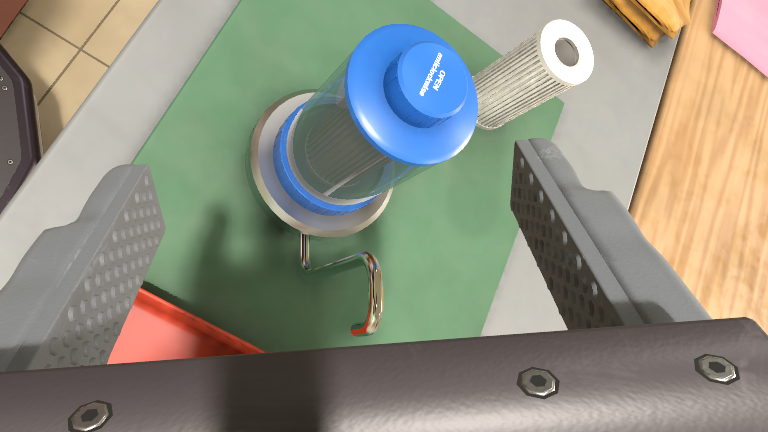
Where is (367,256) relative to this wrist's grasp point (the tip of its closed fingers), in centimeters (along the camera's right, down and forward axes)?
(0.2, 3.3, 22.8)

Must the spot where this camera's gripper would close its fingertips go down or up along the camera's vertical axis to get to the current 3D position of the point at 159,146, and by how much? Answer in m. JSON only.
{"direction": "up", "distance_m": 0.047}

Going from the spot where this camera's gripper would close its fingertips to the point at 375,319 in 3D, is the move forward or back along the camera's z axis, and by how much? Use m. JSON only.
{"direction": "forward", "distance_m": 0.214}

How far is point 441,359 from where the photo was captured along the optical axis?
0.246 ft

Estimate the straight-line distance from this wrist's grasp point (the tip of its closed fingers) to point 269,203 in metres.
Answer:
0.344

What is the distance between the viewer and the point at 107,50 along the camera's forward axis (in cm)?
127.9

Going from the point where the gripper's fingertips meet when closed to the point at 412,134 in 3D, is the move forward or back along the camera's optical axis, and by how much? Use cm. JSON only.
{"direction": "forward", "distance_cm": 21.5}

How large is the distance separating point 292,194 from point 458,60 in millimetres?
184

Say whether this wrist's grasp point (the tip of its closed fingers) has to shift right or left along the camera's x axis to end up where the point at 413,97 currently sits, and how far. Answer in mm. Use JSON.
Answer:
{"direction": "right", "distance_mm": 29}

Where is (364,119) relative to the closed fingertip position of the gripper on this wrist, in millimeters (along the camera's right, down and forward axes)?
(1, -49, 203)

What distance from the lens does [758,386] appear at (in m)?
0.069

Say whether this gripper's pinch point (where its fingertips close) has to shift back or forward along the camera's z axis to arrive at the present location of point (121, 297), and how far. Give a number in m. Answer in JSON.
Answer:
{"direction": "back", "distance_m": 0.030}

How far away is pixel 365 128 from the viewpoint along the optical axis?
14.46 inches

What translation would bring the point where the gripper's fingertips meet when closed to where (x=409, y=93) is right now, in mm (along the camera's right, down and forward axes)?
(27, -62, 194)

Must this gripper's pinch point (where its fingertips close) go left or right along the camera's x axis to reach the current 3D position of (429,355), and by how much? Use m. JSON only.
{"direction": "right", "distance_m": 0.018}

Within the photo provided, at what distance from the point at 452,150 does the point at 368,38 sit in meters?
0.085

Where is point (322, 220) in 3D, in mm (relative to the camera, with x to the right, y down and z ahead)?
(-50, 4, 511)

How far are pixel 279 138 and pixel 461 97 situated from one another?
0.573 ft

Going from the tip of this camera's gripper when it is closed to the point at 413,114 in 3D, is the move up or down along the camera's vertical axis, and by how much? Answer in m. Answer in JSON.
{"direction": "up", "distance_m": 0.051}

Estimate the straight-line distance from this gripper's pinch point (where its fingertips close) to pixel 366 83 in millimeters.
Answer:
219
